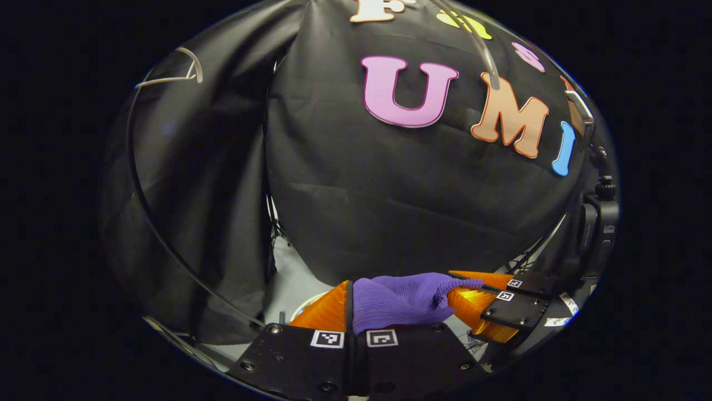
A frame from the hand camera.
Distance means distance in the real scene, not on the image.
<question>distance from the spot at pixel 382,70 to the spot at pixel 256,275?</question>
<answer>Straight line: 0.822 meters.</answer>
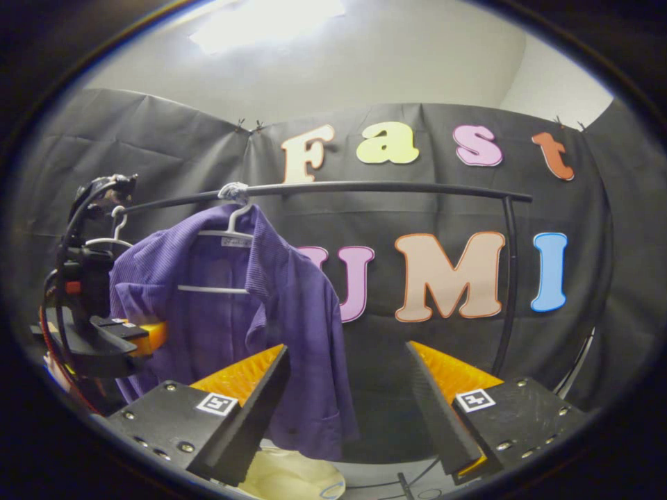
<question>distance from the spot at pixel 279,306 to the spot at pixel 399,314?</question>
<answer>Straight line: 0.433 meters.</answer>
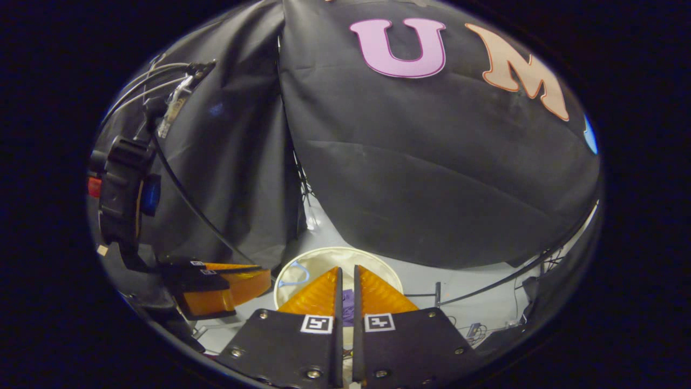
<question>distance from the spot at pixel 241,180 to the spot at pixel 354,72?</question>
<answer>Straight line: 0.600 meters.</answer>
